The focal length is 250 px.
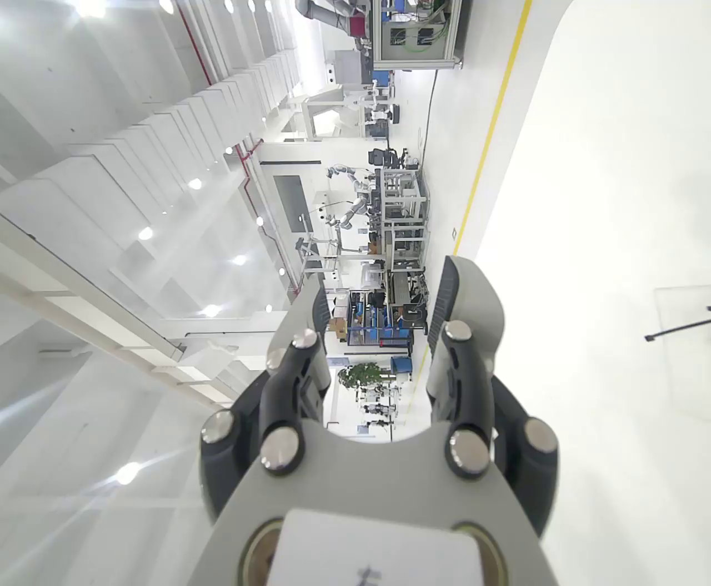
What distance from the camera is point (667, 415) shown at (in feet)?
0.733

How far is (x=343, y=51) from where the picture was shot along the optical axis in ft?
15.564

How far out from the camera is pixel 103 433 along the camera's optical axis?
365.1cm

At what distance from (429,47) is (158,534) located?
7873 millimetres

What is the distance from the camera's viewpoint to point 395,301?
4.665 meters

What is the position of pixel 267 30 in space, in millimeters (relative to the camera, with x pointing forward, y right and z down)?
(4586, -2027, -4507)

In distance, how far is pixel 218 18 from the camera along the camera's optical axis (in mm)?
3676

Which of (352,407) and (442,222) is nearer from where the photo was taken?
(442,222)

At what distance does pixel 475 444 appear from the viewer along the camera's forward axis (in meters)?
0.057

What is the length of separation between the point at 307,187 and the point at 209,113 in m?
2.622

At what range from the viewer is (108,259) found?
255.2 centimetres

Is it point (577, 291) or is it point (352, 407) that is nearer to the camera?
point (577, 291)

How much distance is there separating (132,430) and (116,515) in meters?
1.103

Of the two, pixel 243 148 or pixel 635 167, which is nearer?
pixel 635 167

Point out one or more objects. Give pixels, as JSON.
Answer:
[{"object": "dark strand", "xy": [678, 329]}]

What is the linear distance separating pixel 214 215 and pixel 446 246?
3.836 metres

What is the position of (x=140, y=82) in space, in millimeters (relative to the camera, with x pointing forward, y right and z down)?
(2969, -2843, -2292)

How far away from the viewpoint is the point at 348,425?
6401 millimetres
